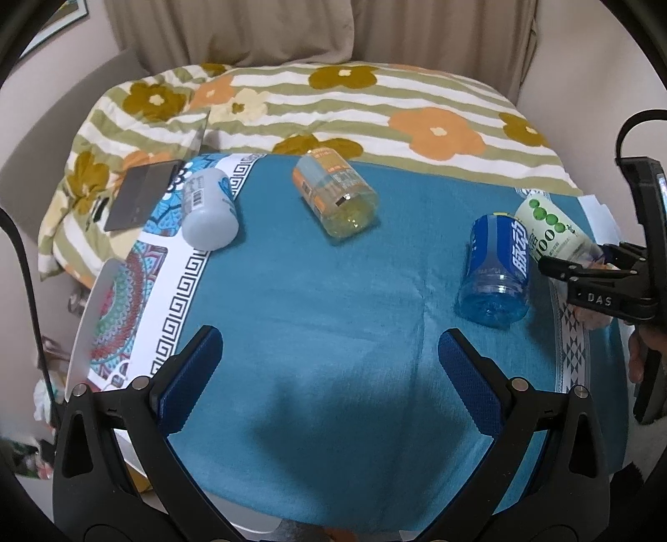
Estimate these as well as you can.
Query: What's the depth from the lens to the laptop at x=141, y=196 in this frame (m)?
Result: 0.573 m
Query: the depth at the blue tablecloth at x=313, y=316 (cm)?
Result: 22.4 cm
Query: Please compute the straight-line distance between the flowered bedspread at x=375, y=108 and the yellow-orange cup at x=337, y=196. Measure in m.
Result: 0.645 m
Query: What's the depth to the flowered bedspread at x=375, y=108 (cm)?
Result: 70.0 cm
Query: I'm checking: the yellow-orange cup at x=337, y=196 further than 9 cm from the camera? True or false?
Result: true
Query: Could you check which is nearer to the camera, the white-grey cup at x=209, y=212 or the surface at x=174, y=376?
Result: the surface at x=174, y=376
